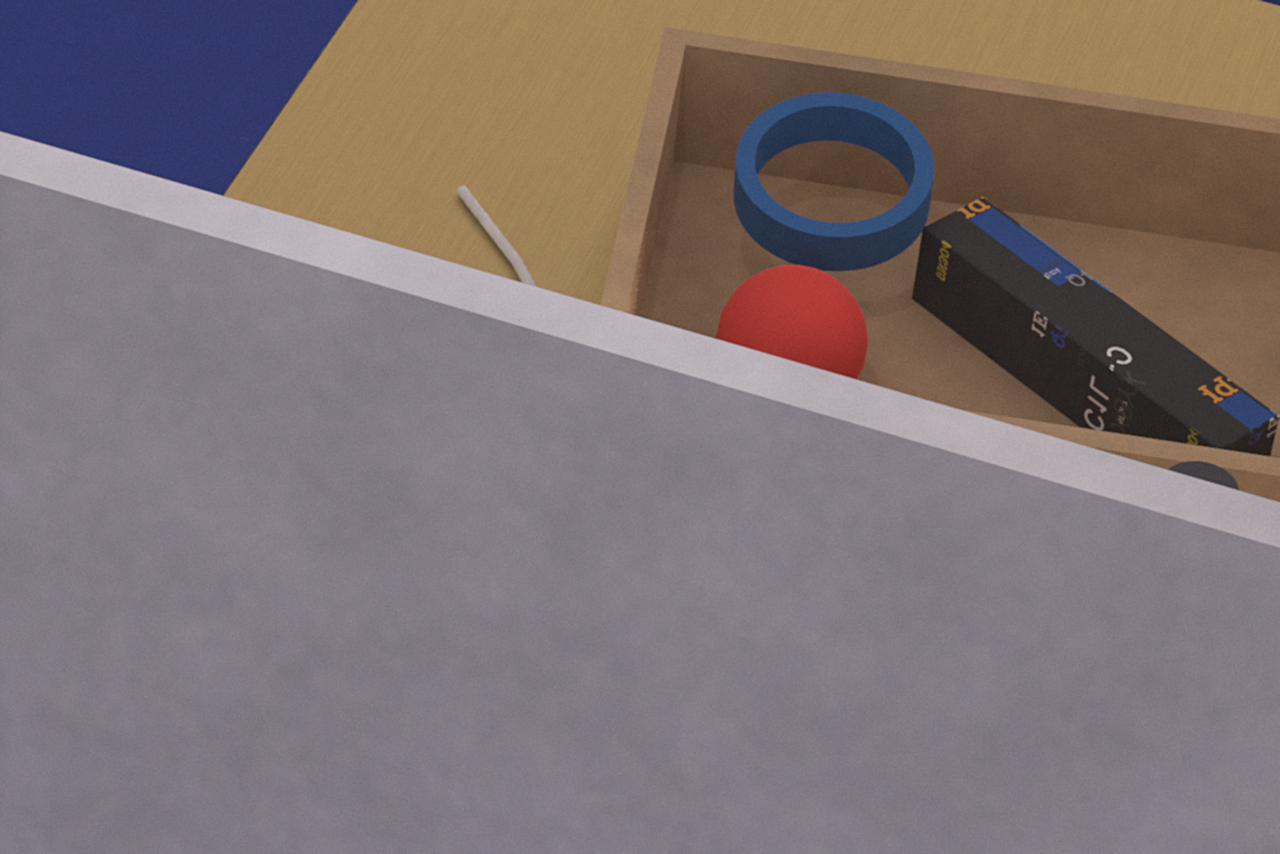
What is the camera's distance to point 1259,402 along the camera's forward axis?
2159 millimetres

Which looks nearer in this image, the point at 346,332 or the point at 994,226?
the point at 346,332

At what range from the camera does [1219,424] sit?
2145 millimetres

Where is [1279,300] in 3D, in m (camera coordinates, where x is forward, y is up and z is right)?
(2.288, 0.061, 0.310)

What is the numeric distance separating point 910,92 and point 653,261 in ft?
0.491

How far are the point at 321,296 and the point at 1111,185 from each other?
0.867m

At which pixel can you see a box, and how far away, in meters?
[1077, 338], 2.183 meters

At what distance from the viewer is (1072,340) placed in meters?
2.183

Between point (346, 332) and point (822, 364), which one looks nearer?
point (346, 332)

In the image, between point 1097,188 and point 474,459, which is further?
point 1097,188

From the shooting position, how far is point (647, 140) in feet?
7.301

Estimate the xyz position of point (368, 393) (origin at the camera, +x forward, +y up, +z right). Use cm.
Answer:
(152.6, 1.1, -8.8)

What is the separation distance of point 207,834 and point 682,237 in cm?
66.8

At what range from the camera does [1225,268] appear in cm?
230.3

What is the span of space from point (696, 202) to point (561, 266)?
0.083 m

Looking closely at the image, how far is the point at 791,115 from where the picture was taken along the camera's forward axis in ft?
7.380

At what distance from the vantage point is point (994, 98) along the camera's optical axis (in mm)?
2278

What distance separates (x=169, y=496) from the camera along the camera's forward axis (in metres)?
1.587
